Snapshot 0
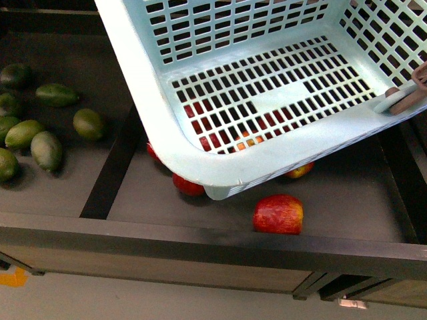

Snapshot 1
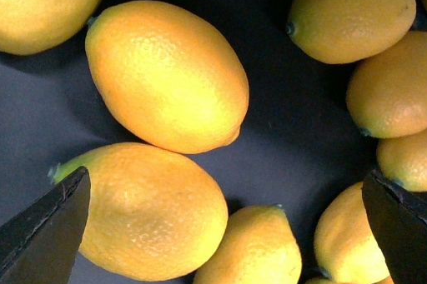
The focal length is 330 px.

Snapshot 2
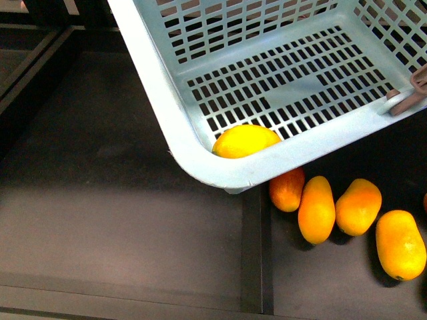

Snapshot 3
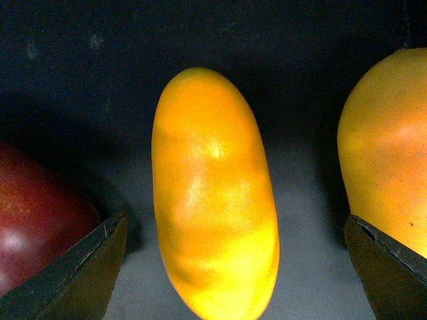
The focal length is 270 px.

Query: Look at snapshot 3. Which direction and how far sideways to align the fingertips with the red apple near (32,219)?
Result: left 8.2 cm
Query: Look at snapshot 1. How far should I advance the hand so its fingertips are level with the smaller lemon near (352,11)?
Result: 11.5 cm
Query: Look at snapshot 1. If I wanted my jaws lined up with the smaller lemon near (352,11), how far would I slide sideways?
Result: right 8.0 cm
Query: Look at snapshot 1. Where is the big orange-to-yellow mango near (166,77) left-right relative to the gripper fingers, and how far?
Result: left 2.1 cm
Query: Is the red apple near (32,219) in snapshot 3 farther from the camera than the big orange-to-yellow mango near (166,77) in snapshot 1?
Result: nope
